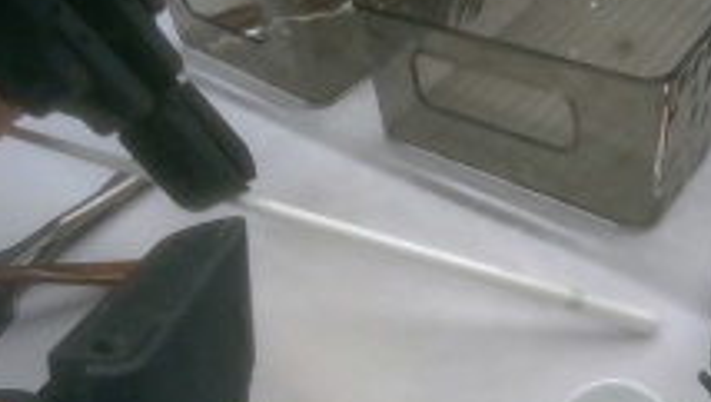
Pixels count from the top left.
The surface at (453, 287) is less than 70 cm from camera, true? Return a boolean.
True
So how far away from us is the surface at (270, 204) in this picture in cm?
26.6 cm.
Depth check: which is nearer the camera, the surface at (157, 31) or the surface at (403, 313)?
The surface at (157, 31).
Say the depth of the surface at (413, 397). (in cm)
26.3 cm.
